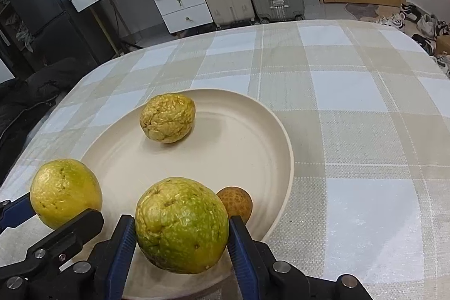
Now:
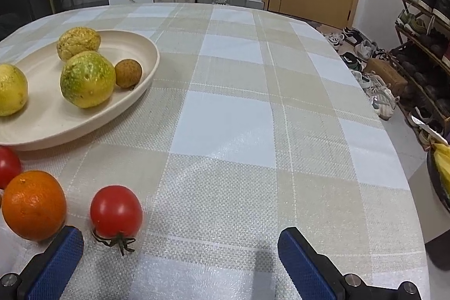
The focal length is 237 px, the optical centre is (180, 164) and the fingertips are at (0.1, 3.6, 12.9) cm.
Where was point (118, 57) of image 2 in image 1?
[224, 130]
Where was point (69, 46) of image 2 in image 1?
[158, 125]
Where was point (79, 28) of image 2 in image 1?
[164, 97]
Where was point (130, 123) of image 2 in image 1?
[269, 244]
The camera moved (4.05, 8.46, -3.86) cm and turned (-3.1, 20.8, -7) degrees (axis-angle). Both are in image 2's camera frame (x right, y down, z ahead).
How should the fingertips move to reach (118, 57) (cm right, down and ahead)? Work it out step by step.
Same point in image 1: (224, 130)
Lens distortion: too large to triangulate
Depth by eye ≈ 26.5 cm
Right of the camera ≈ -7.6 cm
Down from the camera ≈ -13.3 cm
Offset = (right, down, depth) - fingertips = (-7.6, -13.3, 26.5) - (0.1, 3.6, 12.9) = (-7.7, -16.9, 13.6) cm
If I closed now, would that point be between the fingertips? no
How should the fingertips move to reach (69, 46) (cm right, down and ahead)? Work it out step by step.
Same point in image 1: (158, 125)
Lens distortion: too large to triangulate
Depth by eye ≈ 23.4 cm
Right of the camera ≈ -13.3 cm
Down from the camera ≈ -14.1 cm
Offset = (right, down, depth) - fingertips = (-13.3, -14.1, 23.4) - (0.1, 3.6, 12.9) = (-13.4, -17.7, 10.5) cm
If I closed now, would that point be between the fingertips? no
